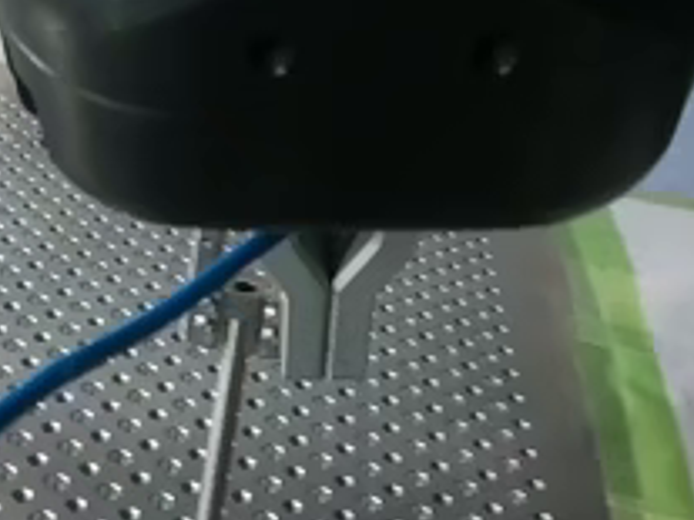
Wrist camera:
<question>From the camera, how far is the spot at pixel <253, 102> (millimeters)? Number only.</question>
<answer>81</answer>
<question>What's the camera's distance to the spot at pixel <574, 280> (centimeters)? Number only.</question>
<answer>60.5</answer>
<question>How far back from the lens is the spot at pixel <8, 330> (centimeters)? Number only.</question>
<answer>44.8</answer>
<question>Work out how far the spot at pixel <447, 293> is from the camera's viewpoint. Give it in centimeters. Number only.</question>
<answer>55.9</answer>
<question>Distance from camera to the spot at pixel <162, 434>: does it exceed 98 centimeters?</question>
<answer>no</answer>
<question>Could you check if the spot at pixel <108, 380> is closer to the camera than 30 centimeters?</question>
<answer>no</answer>
